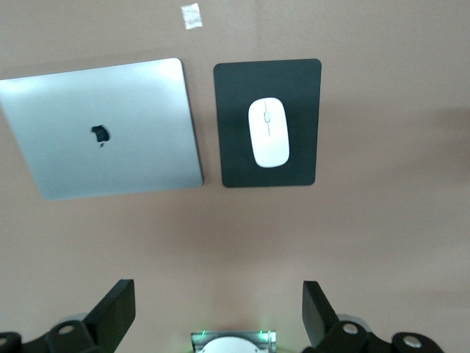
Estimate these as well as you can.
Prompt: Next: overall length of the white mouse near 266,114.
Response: 111mm

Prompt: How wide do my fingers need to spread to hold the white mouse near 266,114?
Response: 60mm

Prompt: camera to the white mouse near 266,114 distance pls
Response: 446mm

